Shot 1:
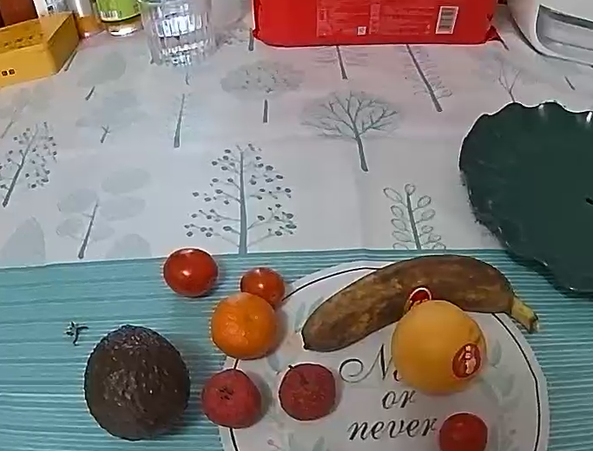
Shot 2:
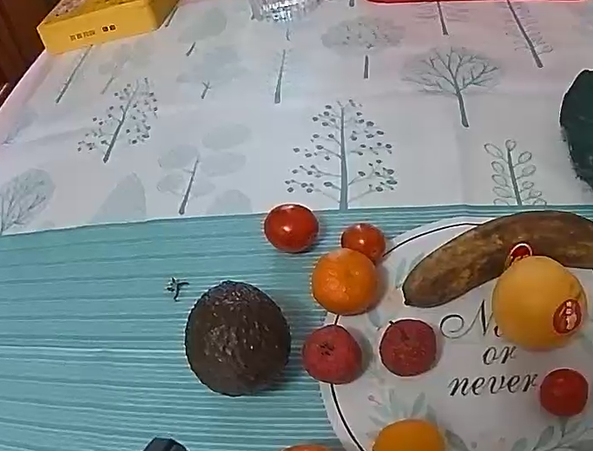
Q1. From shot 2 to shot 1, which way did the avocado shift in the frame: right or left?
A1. Left

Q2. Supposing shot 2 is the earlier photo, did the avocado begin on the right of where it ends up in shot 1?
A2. Yes

